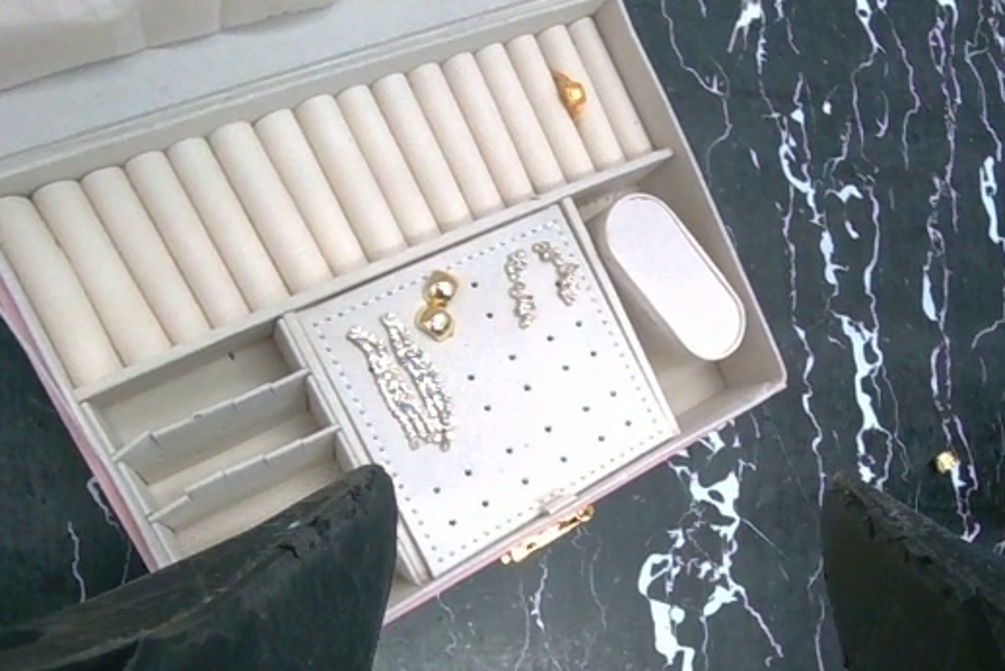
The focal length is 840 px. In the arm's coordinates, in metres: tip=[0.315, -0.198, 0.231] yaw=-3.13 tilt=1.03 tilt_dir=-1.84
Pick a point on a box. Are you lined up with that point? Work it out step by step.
Box: pixel (212, 428)
Where the gripper would land, going straight down: (431, 478)
Offset right in the image ≈ -0.066 m
Offset up in the image ≈ 0.016 m
Image right, in the arm's axes = (cos(yaw), sin(yaw)) = (cos(-3.13), sin(-3.13)) = (-1.000, -0.012)
Image up, in the arm's axes = (-sin(yaw), cos(yaw)) = (0.012, -1.000)
Move = offset right * image right + offset up * image up = -0.066 * (-1.000, -0.012) + 0.016 * (0.012, -1.000) = (0.066, -0.015) m
Target = tip + move = (0.315, -0.198) + (0.066, -0.015) = (0.381, -0.213) m
Distance to move = sqrt(0.066^2 + (-0.015)^2) = 0.068 m
Lined up (within 0.02 m)? 0.068 >= 0.02, so no
